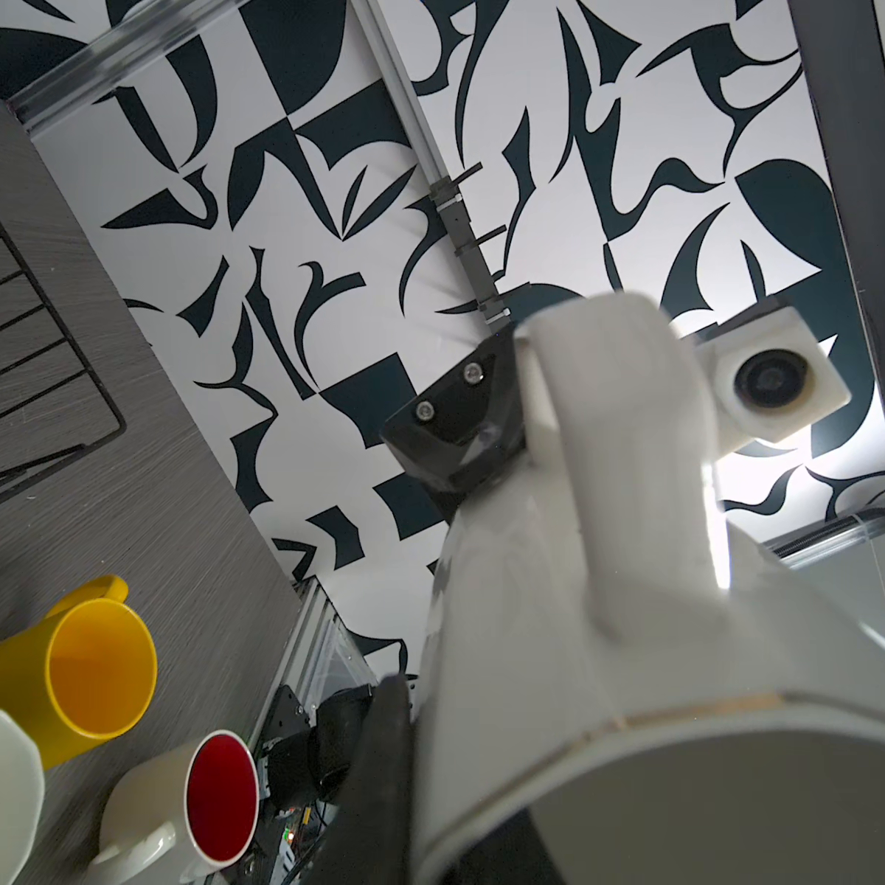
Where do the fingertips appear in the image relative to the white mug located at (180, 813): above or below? In the image, the fingertips are above the white mug located at (180, 813).
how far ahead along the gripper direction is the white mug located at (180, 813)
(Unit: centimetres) 13.5 cm more.
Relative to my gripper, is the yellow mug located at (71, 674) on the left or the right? Left, no doubt.
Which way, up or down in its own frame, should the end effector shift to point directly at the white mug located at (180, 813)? It's down.
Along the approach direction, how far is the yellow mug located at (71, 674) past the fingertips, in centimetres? About 18.4 cm, forward only.
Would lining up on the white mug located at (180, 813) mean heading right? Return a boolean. False
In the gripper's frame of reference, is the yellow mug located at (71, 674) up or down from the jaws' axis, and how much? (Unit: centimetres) Shift 22.4 cm down.
